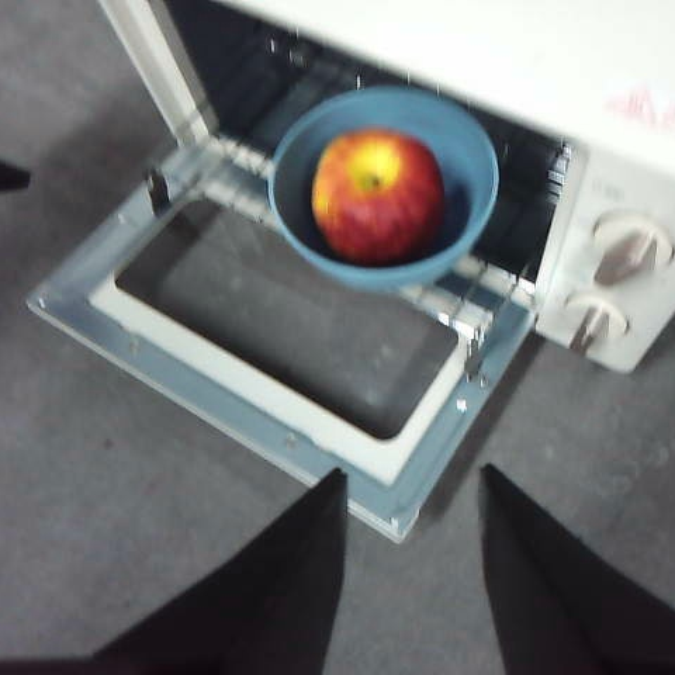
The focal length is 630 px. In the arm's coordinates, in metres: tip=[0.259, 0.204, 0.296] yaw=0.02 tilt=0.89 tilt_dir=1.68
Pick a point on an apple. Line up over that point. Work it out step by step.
Apple: at (378, 196)
Where the gripper would land: (454, 622)
Offset right in the picture ≈ -0.030 m
Offset up in the picture ≈ 0.188 m
Picture right, in the arm's axes = (cos(yaw), sin(yaw)) = (cos(0.02), sin(0.02)) = (1.000, 0.020)
Picture up, in the arm's axes = (-sin(yaw), cos(yaw)) = (-0.020, 1.000)
Move = offset right × picture right + offset up × picture up = -0.030 × (1.000, 0.020) + 0.188 × (-0.020, 1.000) = (-0.034, 0.187) m
New position = tip + move = (0.259, 0.204) + (-0.034, 0.187) = (0.225, 0.391) m
Length of the move = √((-0.034)² + 0.187²) = 0.190 m
Lined up before moving (within 0.02 m)? 0.190 ≥ 0.02, so no
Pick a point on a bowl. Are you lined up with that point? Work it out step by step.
Bowl: at (473, 162)
Where the gripper would land: (454, 622)
Offset right in the picture ≈ 0.018 m
Offset up in the picture ≈ 0.212 m
Picture right, in the arm's axes = (cos(yaw), sin(yaw)) = (cos(0.02), sin(0.02)) = (1.000, 0.020)
Picture up, in the arm's axes = (-sin(yaw), cos(yaw)) = (-0.020, 1.000)
Move = offset right × picture right + offset up × picture up = 0.018 × (1.000, 0.020) + 0.212 × (-0.020, 1.000) = (0.014, 0.212) m
New position = tip + move = (0.259, 0.204) + (0.014, 0.212) = (0.273, 0.416) m
Length of the move = √(0.014² + 0.212²) = 0.212 m
Lined up (within 0.02 m)? 0.212 ≥ 0.02, so no
